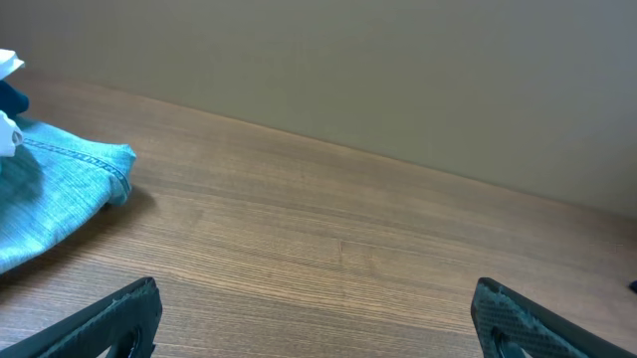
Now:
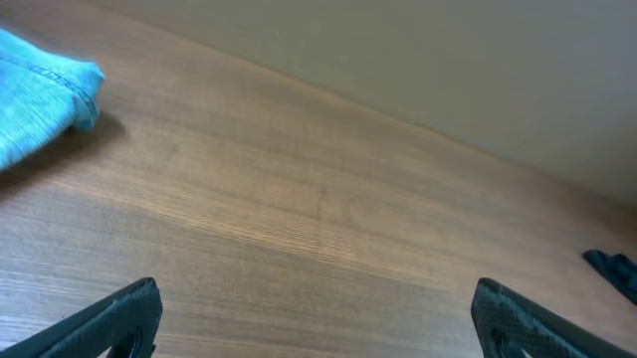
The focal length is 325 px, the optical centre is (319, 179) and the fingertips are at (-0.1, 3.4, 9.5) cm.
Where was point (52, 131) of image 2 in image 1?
[91, 209]
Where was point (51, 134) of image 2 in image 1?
[90, 212]
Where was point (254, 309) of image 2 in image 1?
out of view
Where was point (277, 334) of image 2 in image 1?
out of view
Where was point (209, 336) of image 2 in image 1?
out of view
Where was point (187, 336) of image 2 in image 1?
out of view
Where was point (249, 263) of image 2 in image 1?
[276, 321]
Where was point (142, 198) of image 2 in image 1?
[171, 264]
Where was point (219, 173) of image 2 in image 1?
[242, 233]
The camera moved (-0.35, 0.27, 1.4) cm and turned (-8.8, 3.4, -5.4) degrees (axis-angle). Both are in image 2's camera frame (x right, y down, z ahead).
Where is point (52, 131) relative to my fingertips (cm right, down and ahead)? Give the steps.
Match in image 1: (91, 209)
Lens distortion: small
With the camera's turn undone = (91, 209) rotated by (8.8, -3.4, 5.4) degrees = (61, 136)
Parallax in x = 61 - 52 = 9 px, too small to triangulate
Estimated depth ≈ 25.1 cm
Right of the camera ≈ -21.0 cm
Down from the camera ≈ -3.8 cm
From the fingertips = (right, down, depth) - fingertips = (-21.0, -3.8, 25.1) - (-0.1, 3.4, 9.5) = (-20.9, -7.2, 15.6) cm
Is that point where the fingertips would close? no
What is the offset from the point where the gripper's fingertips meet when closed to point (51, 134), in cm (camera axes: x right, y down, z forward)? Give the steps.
Match in image 1: (90, 212)
Lens distortion: small
With the camera's turn undone = (90, 212) rotated by (8.8, -3.4, 5.4) degrees = (60, 139)
Parallax in x = 60 - 51 = 9 px, too small to triangulate
Estimated depth ≈ 25.1 cm
Right of the camera ≈ -21.0 cm
Down from the camera ≈ -3.6 cm
From the fingertips = (right, down, depth) - fingertips = (-21.0, -3.6, 25.1) - (-0.1, 3.4, 9.5) = (-20.9, -7.0, 15.6) cm
Is that point where the fingertips would close? no
